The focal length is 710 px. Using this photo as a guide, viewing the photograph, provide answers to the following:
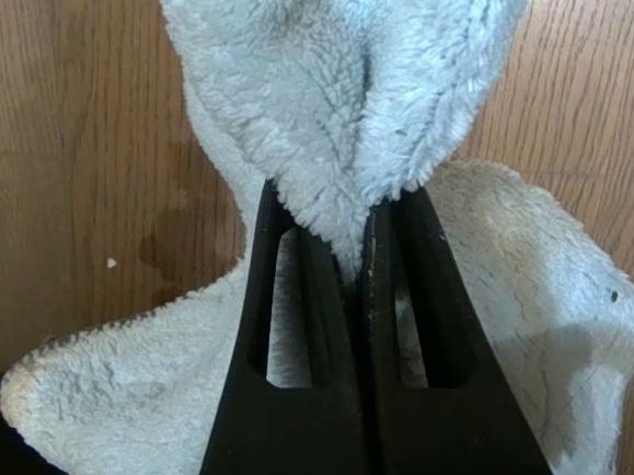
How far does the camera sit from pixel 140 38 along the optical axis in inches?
17.70

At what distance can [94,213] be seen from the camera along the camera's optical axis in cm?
50.4

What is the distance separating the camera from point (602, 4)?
43.7 cm

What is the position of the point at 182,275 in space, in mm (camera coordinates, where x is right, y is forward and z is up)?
(-102, 524, -29)

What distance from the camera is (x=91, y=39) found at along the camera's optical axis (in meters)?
0.451

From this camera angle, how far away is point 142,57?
45.5 centimetres

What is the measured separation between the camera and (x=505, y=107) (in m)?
0.465

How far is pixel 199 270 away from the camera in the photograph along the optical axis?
0.522m

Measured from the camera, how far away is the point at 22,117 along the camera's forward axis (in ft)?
1.557

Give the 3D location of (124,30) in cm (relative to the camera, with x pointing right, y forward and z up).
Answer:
(-12.6, 44.7, 13.4)

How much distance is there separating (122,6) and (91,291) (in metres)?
0.215

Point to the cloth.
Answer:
[345, 14]
